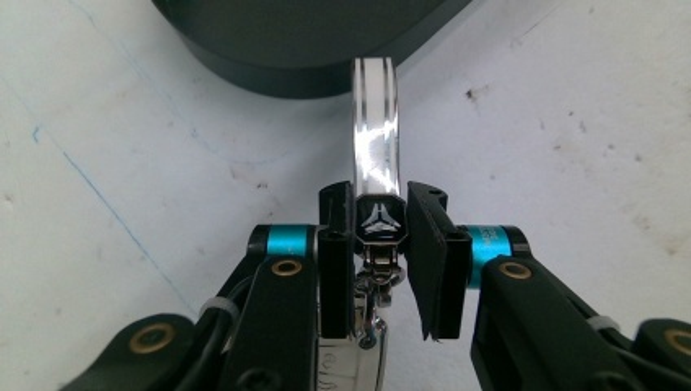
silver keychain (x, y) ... (x=375, y=121)
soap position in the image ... not visible
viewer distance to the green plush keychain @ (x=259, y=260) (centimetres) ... not found
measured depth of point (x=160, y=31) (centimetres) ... 18.6
